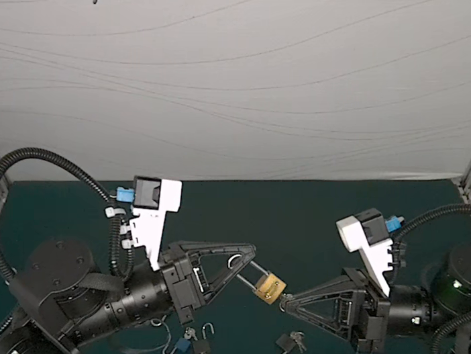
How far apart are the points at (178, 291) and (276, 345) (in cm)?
53.6
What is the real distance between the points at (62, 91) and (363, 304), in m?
0.818
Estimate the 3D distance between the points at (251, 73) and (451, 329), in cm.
70.0
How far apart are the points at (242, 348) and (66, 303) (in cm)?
57.6
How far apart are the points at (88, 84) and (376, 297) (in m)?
0.802
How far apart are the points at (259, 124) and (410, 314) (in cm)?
71.1
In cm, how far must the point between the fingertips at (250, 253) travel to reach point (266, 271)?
3.0
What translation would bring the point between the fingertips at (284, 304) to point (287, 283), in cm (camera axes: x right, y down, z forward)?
0.1, -2.6, -1.5
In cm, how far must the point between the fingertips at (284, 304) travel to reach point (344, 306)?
6.7
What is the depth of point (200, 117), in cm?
111.8
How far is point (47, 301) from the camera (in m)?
0.404
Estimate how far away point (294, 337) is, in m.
0.964
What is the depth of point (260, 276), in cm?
54.5
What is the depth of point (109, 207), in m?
0.474
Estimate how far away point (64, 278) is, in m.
0.412
